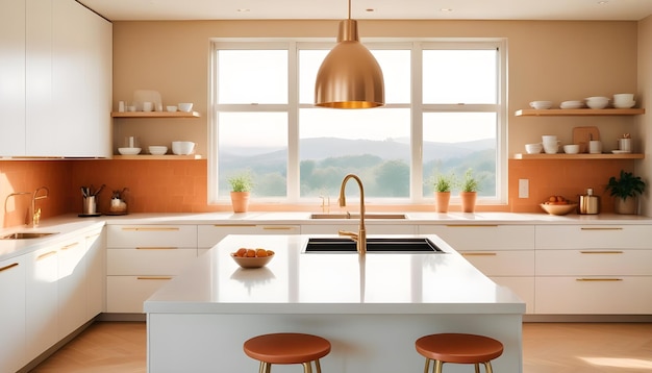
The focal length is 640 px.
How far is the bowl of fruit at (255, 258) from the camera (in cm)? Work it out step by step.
Opposite edges: (230, 255), (273, 256)
True span ~ 20.2 cm
Apparent span = sqrt((273 - 230)**2 + (256 - 255)**2) = 43 px
Depth = focal length * true span / apparent span = 640 * 20.2 / 43 = 300.7 cm
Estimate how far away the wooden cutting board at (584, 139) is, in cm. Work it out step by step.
Opposite edges: (572, 139), (600, 139)
True span ~ 26.1 cm
Apparent span = 600 - 572 = 28 px
Depth = focal length * true span / apparent span = 640 * 26.1 / 28 = 596.6 cm
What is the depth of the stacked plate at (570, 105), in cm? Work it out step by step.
Opposite edges: (560, 104), (583, 104)
True span ~ 21.0 cm
Apparent span = 583 - 560 = 23 px
Depth = focal length * true span / apparent span = 640 * 21.0 / 23 = 584.3 cm
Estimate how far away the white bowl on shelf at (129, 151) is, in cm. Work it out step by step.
Opposite edges: (118, 151), (140, 151)
True span ~ 20.5 cm
Apparent span = 140 - 118 = 22 px
Depth = focal length * true span / apparent span = 640 * 20.5 / 22 = 596.4 cm
